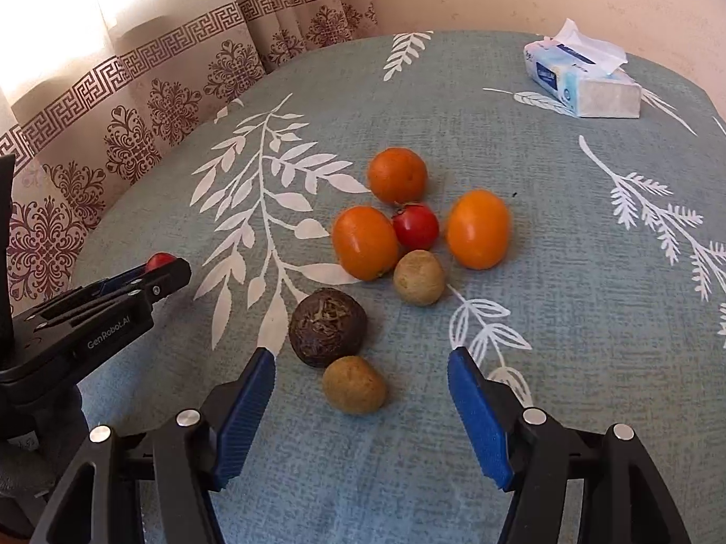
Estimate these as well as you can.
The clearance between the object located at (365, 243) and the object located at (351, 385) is 4.8 cm.
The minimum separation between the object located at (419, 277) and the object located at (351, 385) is 3.7 cm.
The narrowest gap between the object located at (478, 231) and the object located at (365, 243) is 2.6 cm.
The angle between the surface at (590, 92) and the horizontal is 85°.
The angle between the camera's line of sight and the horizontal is 51°.
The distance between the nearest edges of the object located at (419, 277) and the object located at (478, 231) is 1.2 cm.
